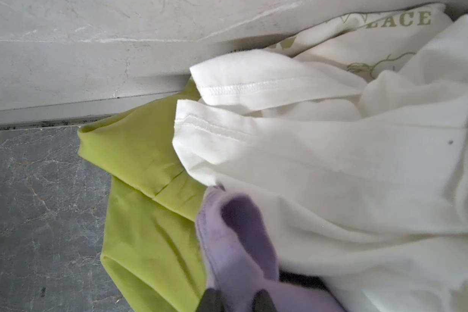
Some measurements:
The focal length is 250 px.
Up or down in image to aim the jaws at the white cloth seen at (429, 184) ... Up.
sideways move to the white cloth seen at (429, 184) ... 7.5 cm to the right.
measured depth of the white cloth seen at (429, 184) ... 9.7 cm.
